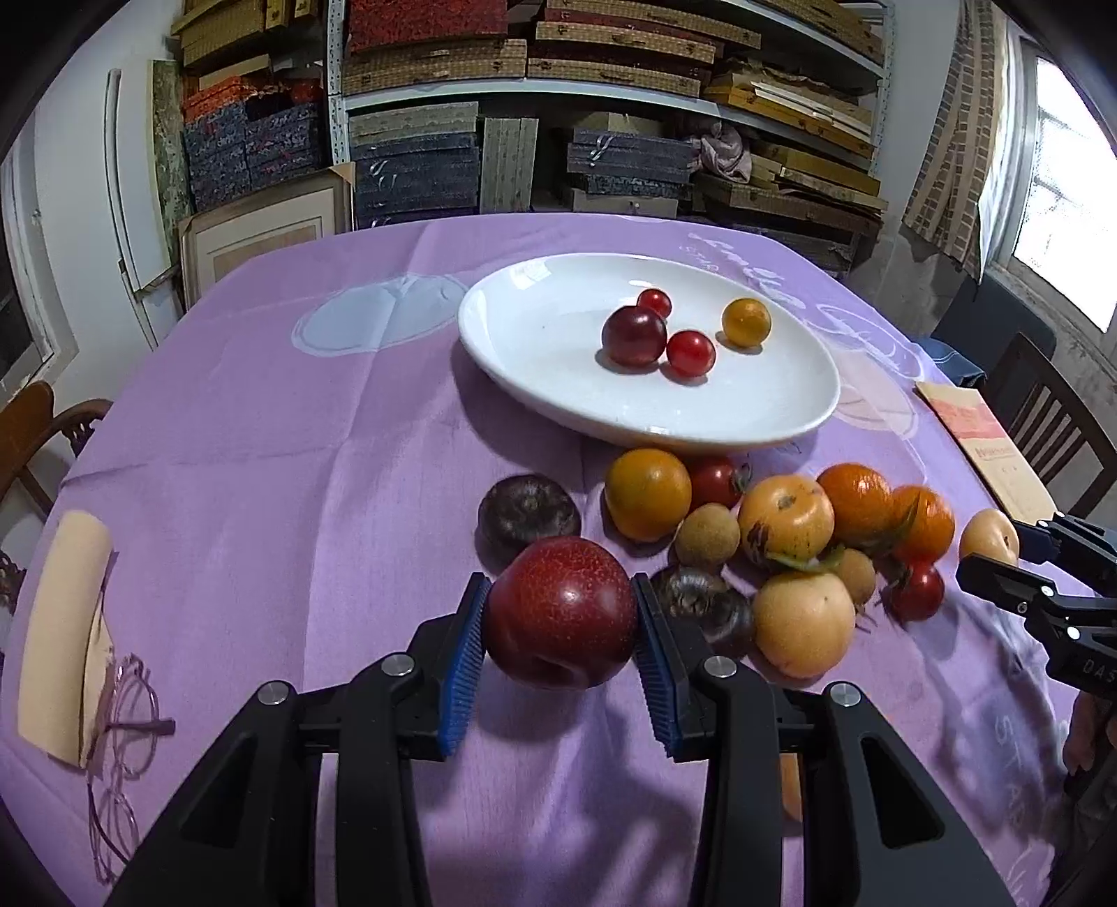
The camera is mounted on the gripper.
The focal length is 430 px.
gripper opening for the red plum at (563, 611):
1.5 inches
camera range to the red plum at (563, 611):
3.7 inches
